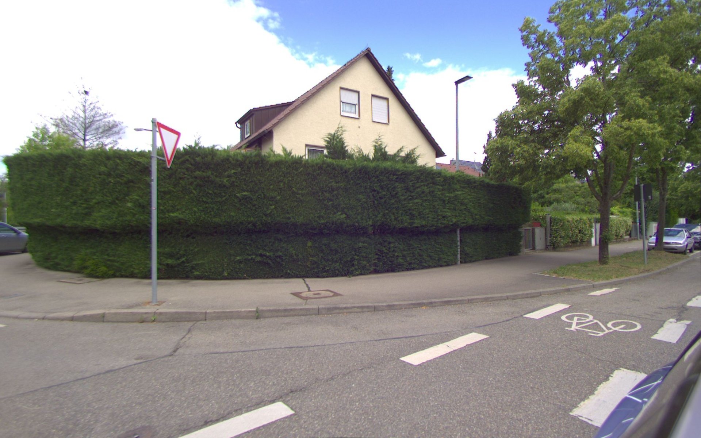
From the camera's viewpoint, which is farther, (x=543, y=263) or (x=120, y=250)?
(x=543, y=263)

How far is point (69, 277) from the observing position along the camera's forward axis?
8688mm

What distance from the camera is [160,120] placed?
6433 millimetres

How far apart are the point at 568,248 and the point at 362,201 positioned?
1445 cm

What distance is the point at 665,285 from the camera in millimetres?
8593

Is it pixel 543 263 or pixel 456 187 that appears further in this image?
pixel 543 263

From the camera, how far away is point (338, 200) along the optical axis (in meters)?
8.89

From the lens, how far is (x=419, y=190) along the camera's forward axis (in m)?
10.2

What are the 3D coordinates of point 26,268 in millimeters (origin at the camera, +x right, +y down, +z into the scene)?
(-8586, 1394, 9731)

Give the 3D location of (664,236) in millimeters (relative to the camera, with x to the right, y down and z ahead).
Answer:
(15142, 1007, 17221)

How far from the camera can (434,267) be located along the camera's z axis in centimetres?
1074

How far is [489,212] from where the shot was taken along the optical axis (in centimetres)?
1302

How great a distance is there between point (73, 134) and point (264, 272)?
35.8m

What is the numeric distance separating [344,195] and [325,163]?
0.91 metres

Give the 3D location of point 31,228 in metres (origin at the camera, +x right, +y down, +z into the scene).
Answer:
(-8.88, 0.37, 10.24)

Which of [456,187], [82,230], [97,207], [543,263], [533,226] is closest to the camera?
[97,207]

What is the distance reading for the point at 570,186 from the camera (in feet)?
100

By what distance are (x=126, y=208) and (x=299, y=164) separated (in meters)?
4.04

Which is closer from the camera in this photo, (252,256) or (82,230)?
(252,256)

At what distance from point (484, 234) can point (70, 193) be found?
41.7 feet

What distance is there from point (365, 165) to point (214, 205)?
3718mm

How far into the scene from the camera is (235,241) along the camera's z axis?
8491 millimetres

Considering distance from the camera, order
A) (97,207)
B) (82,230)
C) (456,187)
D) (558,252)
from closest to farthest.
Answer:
(97,207), (82,230), (456,187), (558,252)
